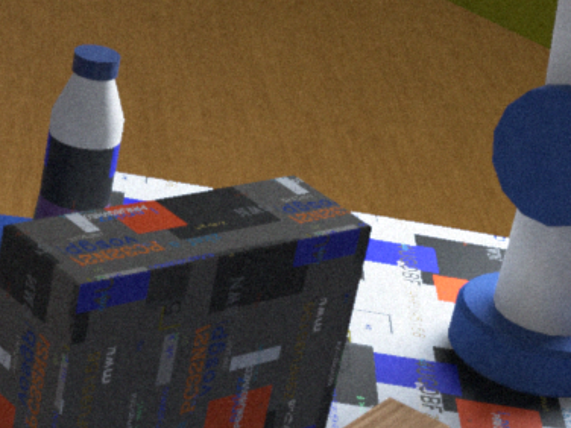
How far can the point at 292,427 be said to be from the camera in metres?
0.916

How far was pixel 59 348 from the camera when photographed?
0.799 metres

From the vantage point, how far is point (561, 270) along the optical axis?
48.74 inches

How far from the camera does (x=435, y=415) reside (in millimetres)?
1204

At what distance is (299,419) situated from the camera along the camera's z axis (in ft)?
3.009
